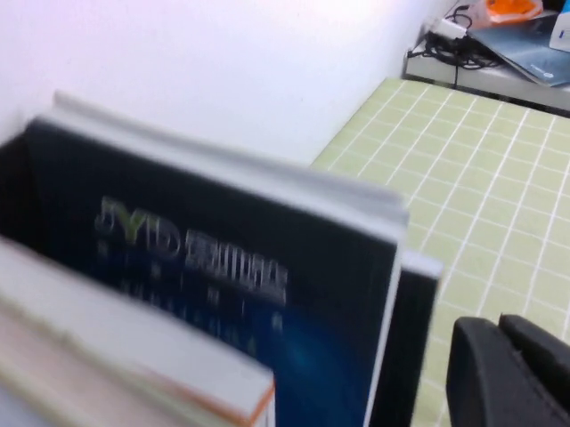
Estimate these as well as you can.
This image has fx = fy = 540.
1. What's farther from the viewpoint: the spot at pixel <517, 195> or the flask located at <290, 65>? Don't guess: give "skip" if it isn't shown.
skip
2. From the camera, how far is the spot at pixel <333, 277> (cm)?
25.6
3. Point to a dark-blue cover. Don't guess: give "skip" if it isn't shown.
<204, 266>
